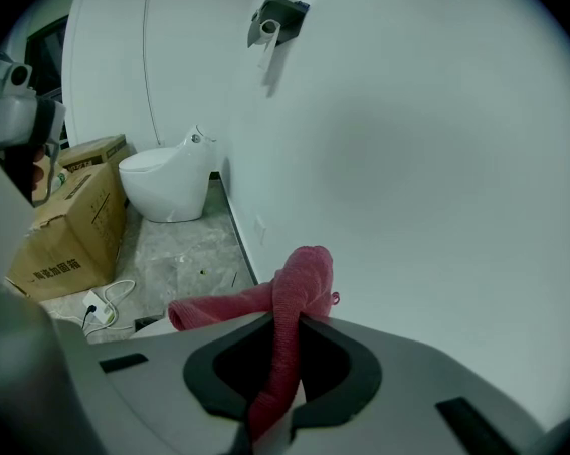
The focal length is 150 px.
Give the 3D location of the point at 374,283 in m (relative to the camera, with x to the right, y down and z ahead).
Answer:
(0.138, 0.085, 0.204)

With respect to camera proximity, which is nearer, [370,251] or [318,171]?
[370,251]

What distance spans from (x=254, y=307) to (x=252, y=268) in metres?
0.722

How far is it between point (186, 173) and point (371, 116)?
909mm

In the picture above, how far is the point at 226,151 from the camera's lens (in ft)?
3.626

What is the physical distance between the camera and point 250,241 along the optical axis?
0.769 m

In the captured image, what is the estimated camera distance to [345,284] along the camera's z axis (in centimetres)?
25.7

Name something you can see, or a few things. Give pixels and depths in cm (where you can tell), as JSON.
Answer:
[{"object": "red cloth", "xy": [290, 301], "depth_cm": 9.7}, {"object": "paper holder", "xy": [276, 18]}]

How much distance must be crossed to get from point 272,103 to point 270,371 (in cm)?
58.8

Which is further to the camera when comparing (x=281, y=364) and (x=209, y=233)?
(x=209, y=233)

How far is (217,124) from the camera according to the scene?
3.636 feet

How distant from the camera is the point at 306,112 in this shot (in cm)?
29.4

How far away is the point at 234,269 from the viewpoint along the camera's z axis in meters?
0.841

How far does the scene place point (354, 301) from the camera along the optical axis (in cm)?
23.9

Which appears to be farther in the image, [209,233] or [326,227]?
[209,233]

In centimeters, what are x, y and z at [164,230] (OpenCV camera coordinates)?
(-81.9, 1.0, 87.6)

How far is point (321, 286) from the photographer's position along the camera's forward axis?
0.109 meters

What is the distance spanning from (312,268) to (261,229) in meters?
0.503
